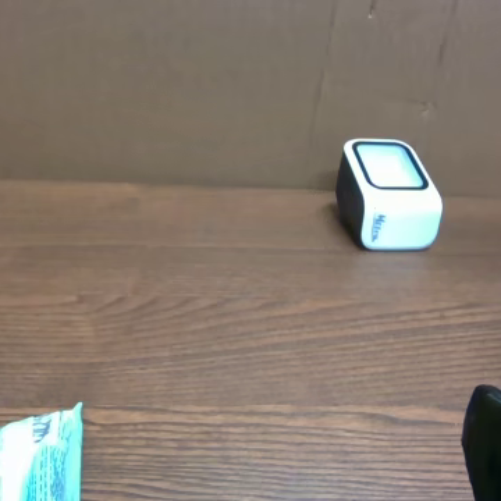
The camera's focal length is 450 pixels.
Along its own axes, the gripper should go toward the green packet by 9.5 centimetres left and 12.4 centimetres down.
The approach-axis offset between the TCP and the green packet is 8.9 centimetres.
